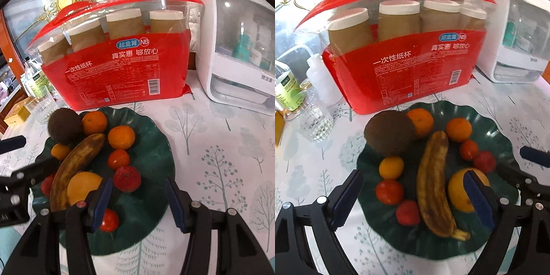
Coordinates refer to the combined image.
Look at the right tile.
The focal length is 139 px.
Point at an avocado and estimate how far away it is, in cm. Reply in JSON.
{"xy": [388, 135], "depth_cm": 16.5}
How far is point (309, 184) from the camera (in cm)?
19.2
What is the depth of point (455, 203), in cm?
14.1
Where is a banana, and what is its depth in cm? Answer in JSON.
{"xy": [434, 184], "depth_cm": 15.0}
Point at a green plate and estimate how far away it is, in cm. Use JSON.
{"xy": [490, 138], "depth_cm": 20.3}
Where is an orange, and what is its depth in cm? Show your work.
Location: (421, 122)
Edges: (416, 108), (428, 134)
Apparent size = sqrt((428 - 416)**2 + (134 - 108)**2) = 29 px
Physical size ~ 4.3 cm
Distance from the camera = focal length * physical size / apparent size = 139 * 4.3 / 29 = 20.6 cm
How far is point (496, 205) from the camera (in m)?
0.062
